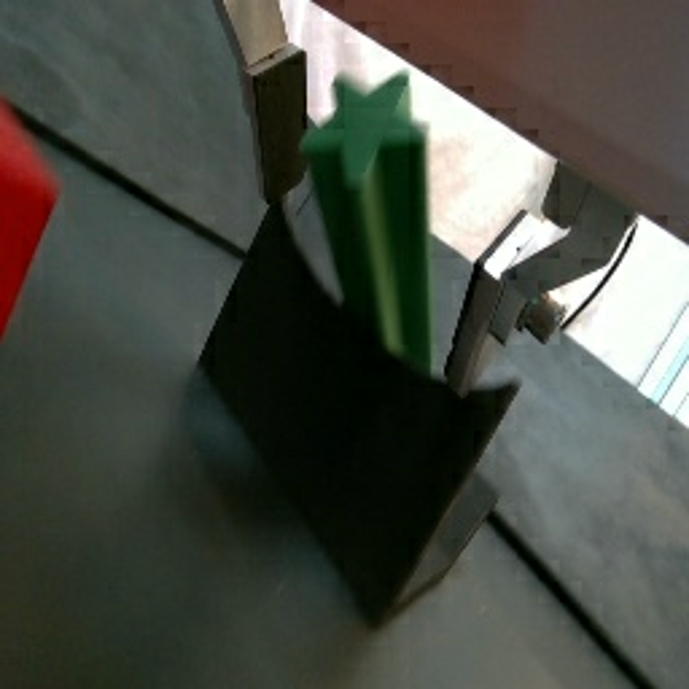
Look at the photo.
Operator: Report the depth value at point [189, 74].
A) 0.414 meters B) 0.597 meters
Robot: A)
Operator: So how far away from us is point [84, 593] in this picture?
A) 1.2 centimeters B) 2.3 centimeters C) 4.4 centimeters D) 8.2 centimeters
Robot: D)
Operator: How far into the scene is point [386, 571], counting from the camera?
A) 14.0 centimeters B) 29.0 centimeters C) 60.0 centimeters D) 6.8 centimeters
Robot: A)
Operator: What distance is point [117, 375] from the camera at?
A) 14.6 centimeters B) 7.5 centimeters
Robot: A)
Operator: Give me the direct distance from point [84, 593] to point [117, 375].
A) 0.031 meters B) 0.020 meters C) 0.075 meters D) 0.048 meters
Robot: C)
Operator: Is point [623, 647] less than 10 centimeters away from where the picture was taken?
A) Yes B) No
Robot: B)
